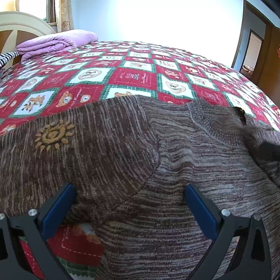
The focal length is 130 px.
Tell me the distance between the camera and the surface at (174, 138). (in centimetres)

14.0 cm.

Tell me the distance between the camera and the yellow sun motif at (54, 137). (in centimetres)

12.2 cm.

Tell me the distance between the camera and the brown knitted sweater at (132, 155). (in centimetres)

11.6 cm.

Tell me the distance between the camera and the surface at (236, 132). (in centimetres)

16.4 cm.

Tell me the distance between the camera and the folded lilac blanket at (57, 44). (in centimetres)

47.3 cm.

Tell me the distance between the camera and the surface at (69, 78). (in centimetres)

22.6 cm.

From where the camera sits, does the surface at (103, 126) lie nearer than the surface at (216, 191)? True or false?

False.

